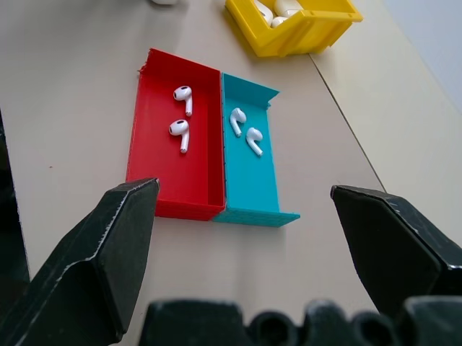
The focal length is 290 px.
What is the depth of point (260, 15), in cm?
34.3
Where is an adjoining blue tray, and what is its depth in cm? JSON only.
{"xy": [253, 203], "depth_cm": 27.1}
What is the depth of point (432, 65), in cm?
57.8
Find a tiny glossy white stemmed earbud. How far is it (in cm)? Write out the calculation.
Location: (254, 135)
Opposite edges: (254, 128), (254, 151)
Apparent span = 151 - 128 = 23 px
Actual span: about 2.4 cm
Distance from the camera = focal length * actual span / apparent span = 290 * 2.4 / 23 = 30.3 cm
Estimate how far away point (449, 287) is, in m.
0.059
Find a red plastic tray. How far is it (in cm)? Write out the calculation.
Location: (191, 178)
Opposite edges: (132, 130), (222, 138)
Apparent span = sqrt((222 - 132)^2 + (138 - 130)^2) = 90 px
Actual span: about 8.0 cm
Distance from the camera = focal length * actual span / apparent span = 290 * 8.0 / 90 = 25.8 cm
